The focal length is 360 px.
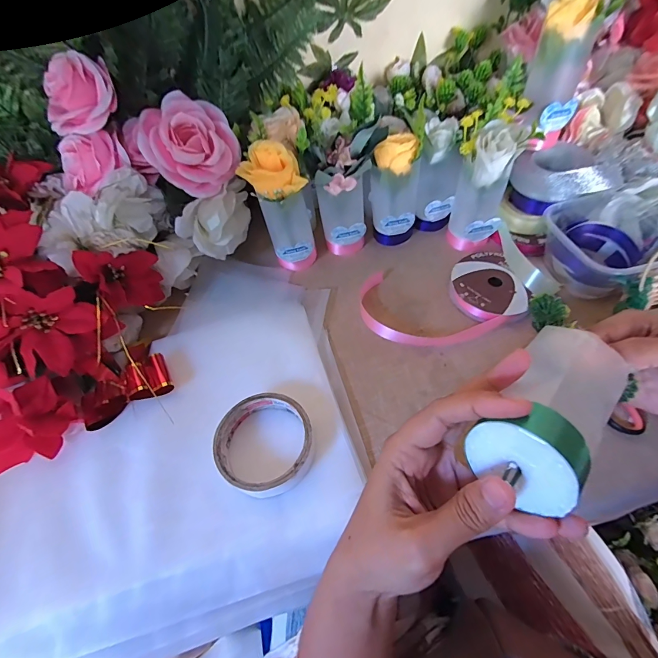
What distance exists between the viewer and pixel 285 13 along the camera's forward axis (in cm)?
33.8

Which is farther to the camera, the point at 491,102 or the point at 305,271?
the point at 305,271

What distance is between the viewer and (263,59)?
36.6 cm

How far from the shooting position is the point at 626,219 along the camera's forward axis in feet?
1.419

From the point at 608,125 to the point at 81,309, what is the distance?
2.113 ft

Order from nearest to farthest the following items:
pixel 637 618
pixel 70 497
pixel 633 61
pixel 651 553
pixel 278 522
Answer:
pixel 278 522
pixel 70 497
pixel 637 618
pixel 633 61
pixel 651 553

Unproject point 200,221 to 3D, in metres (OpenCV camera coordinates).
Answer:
(-0.150, -0.126, 0.416)

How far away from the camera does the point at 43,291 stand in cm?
33.8

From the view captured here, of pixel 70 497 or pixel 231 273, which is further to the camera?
pixel 231 273

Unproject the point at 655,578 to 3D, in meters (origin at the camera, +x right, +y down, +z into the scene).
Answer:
(0.535, 0.409, 0.581)

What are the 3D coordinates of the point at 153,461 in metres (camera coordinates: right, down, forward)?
(-0.164, 0.124, 0.333)

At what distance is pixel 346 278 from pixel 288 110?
0.199 meters

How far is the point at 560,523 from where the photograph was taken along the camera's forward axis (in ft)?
0.560

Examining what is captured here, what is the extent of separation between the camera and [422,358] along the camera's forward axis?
14.79 inches

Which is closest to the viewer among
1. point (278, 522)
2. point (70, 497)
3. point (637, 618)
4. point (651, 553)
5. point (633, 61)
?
point (278, 522)

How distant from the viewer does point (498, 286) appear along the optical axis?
403 millimetres

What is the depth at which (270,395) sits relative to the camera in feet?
1.112

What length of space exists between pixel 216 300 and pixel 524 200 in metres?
0.398

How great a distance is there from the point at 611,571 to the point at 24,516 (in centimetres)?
57.6

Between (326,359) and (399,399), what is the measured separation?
0.284ft

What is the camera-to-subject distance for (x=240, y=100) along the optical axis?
0.377 metres

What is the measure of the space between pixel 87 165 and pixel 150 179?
0.059 meters

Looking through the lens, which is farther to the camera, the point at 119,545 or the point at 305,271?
the point at 305,271
